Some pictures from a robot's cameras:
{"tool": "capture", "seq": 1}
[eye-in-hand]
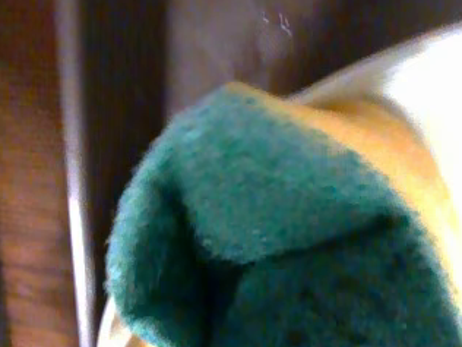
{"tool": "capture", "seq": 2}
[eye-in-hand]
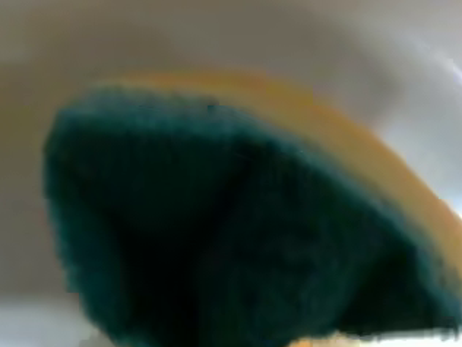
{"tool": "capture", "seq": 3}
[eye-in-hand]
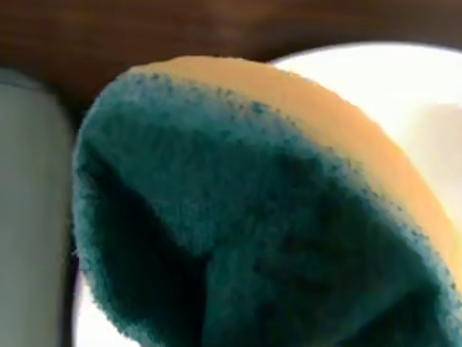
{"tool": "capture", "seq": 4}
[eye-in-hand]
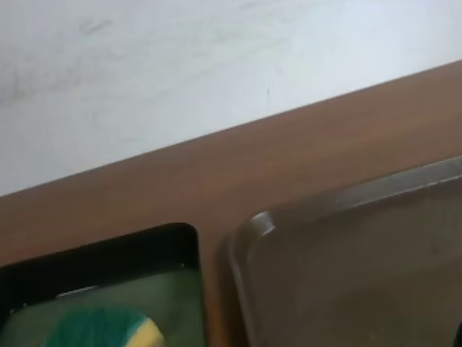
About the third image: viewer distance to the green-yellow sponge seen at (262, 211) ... 0.069 m
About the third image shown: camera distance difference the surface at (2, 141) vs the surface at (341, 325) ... 0.116 m
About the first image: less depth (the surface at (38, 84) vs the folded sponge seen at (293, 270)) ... The folded sponge seen at (293, 270)
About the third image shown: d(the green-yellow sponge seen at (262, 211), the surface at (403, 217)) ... 0.019 m
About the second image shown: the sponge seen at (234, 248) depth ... 0.077 m
